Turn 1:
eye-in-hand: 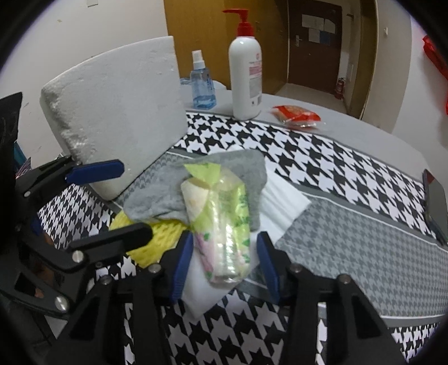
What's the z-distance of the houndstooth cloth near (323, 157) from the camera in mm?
Around 204 mm.
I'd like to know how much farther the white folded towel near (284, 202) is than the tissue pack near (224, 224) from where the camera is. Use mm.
Around 38 mm.
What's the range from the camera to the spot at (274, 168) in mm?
Around 195 mm.
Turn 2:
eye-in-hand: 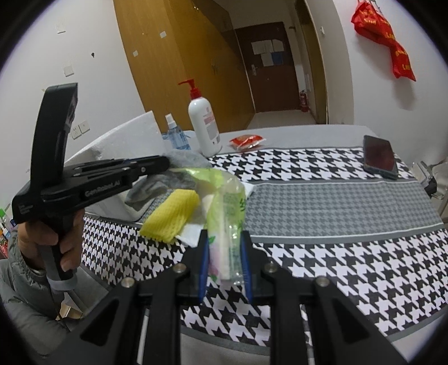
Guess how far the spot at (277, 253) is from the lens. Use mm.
Around 173 mm.
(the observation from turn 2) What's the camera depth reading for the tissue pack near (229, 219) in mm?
Around 112 mm.
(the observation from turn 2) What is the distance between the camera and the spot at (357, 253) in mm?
Around 135 mm.
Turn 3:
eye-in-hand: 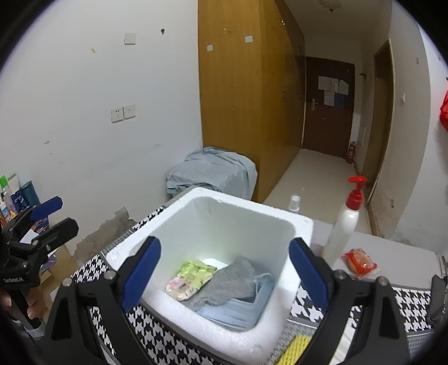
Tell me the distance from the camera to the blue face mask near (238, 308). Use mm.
Around 190 mm.
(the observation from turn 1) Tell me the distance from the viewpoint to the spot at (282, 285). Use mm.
Around 67 mm.
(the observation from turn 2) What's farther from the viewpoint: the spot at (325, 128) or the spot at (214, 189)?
The spot at (325, 128).
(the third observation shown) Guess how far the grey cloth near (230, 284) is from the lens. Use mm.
Around 219 mm.
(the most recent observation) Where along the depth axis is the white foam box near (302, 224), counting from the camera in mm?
Around 181 mm.
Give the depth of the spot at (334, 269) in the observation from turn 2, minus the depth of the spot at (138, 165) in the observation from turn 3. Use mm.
-960 mm.
